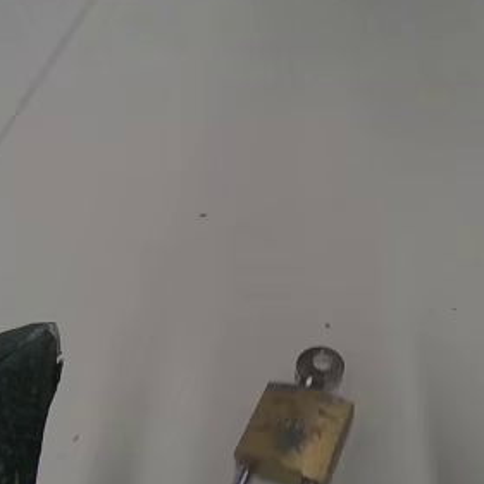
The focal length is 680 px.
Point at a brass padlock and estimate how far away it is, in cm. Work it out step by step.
Location: (295, 434)
Endpoints: (246, 426), (333, 469)
Apparent size = √((333 − 246)² + (469 − 426)²) = 97 px
Real size ≈ 2.4 cm
Depth = focal length × real size ÷ apparent size = 680 × 2.4 ÷ 97 = 16.8 cm
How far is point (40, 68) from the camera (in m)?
0.383
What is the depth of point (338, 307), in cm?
20.3
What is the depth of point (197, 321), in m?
0.213
